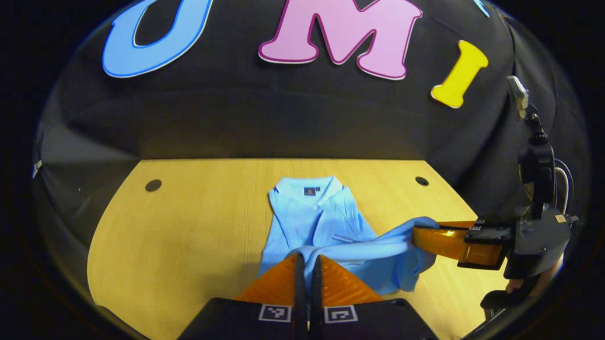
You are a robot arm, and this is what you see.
* **range to point <443, 90>:** 40 cm.
* **estimated depth of point <231, 217>:** 35 cm.
* **depth of point <240, 56>:** 29 cm.
* **spatial distance point <284, 306> to point <240, 56>:** 41 cm.
